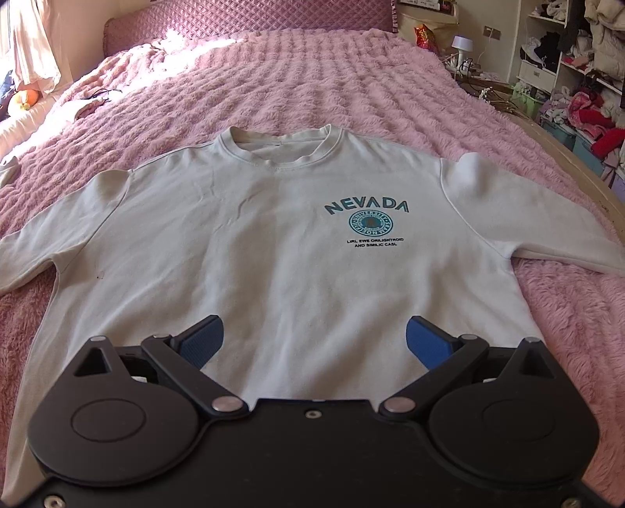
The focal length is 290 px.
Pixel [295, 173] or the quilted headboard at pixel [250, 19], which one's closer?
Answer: Pixel [295, 173].
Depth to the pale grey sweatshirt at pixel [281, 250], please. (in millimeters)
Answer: ~280 mm.
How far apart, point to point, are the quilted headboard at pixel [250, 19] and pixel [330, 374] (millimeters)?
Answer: ~1902 mm.
